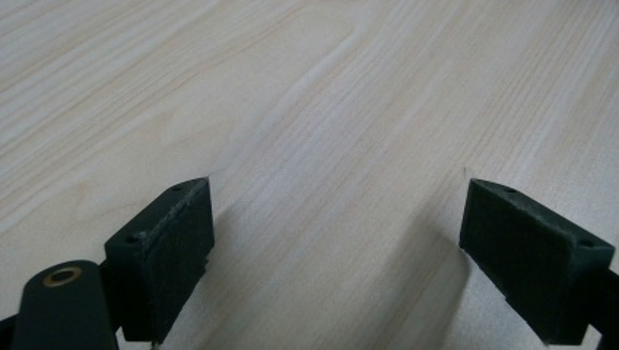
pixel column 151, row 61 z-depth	13.4 cm.
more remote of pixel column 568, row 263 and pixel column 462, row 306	Pixel column 462, row 306.
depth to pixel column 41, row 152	11.5 cm.
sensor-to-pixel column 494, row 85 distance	13.2 cm.
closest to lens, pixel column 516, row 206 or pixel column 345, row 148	Pixel column 516, row 206.
